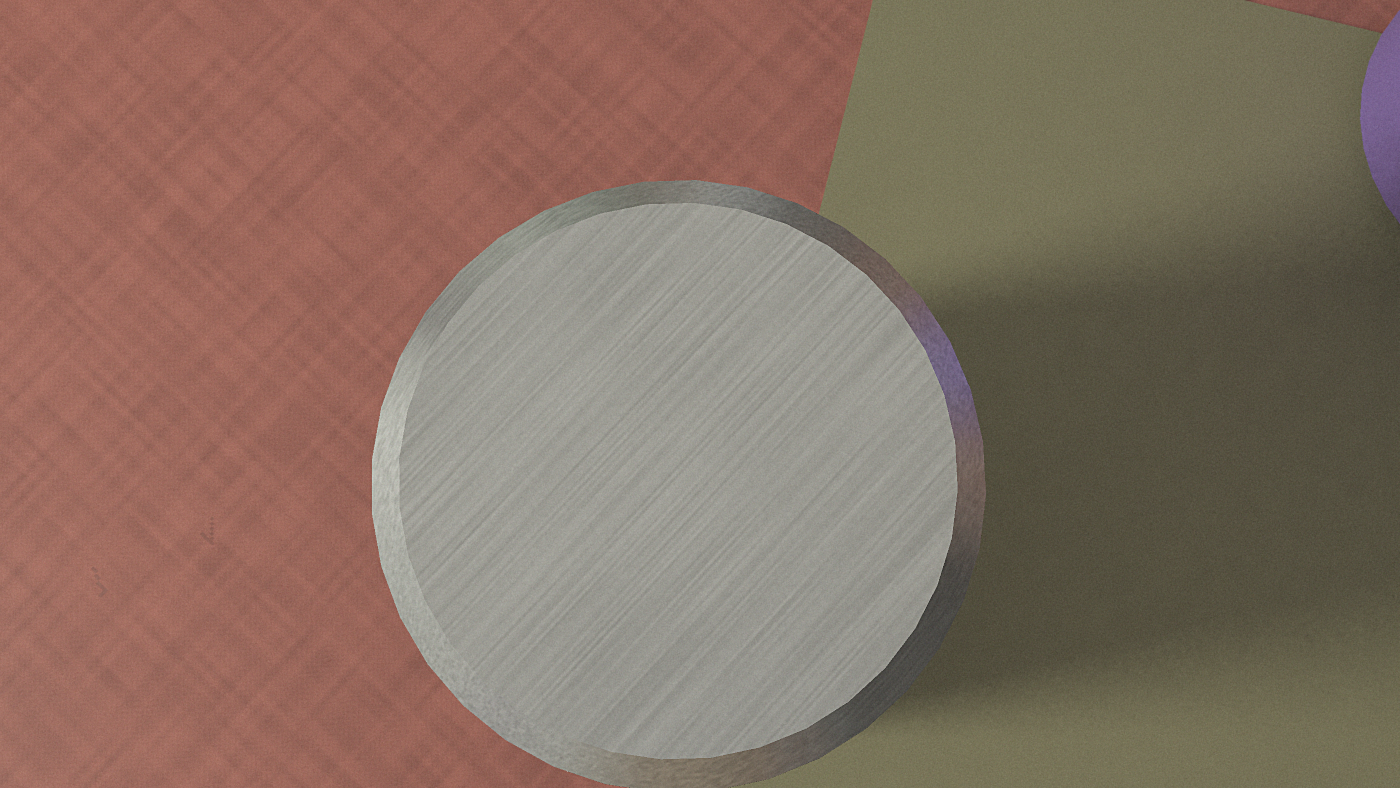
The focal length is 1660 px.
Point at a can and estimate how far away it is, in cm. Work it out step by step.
Pixel: (678, 485)
Endpoints: (372, 484), (984, 484)
Apparent span = 984 - 372 = 612 px
Actual span ~ 7.3 cm
Distance = focal length * actual span / apparent span = 1660 * 7.3 / 612 = 19.8 cm
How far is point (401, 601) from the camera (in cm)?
19.7
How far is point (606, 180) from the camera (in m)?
0.32
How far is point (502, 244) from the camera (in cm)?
20.3
